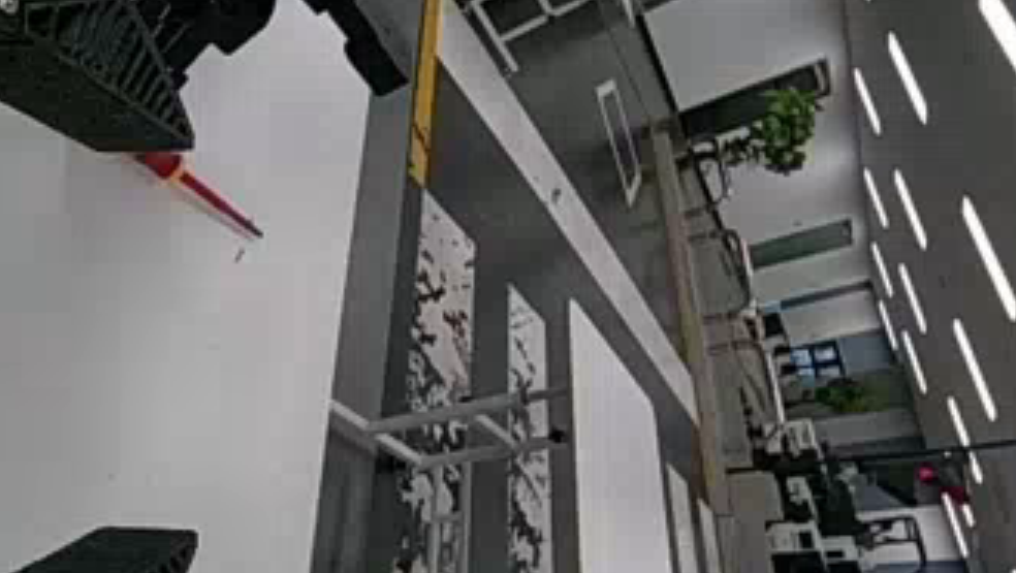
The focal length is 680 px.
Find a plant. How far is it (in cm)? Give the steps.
Position in the image: (766, 147)
Edges: (762, 166), (780, 91)
Size in the image = √((780 − 762)² + (166 − 91)²) = 77 px
Actual size ≈ 86.3 cm
Distance from the camera = focal length × actual size / size in the image = 680 × 86.3 / 77 = 762.1 cm
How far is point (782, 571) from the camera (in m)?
7.82
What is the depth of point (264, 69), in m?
0.70
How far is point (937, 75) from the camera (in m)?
5.81
